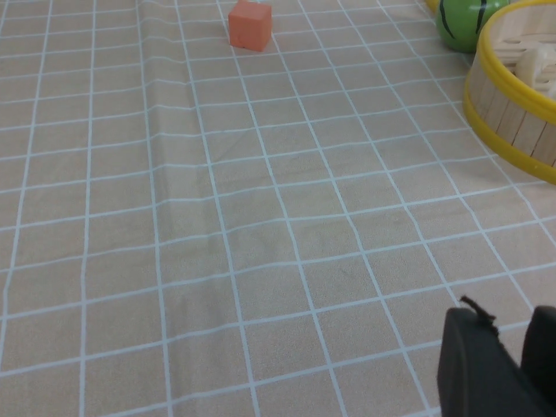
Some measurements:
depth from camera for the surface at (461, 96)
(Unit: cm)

51.3

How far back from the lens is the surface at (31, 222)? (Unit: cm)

39.7

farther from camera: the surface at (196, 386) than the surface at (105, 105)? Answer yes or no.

No.

